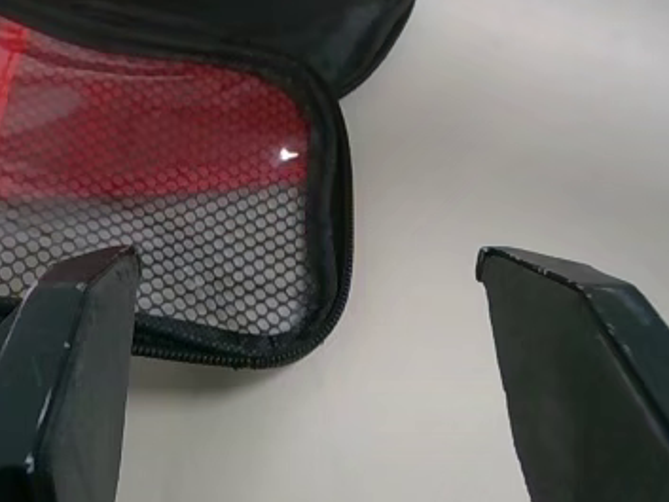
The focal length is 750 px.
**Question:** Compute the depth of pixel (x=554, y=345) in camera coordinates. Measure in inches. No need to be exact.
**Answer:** 3 in.

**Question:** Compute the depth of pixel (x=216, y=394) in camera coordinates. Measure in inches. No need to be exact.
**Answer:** 8 in.

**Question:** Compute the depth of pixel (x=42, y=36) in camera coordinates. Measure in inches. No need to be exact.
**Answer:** 9 in.

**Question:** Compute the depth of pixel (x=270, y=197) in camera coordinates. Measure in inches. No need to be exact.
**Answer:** 9 in.

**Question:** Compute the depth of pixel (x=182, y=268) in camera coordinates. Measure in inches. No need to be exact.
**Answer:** 8 in.

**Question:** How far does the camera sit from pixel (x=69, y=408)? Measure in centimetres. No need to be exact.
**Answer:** 6 cm.

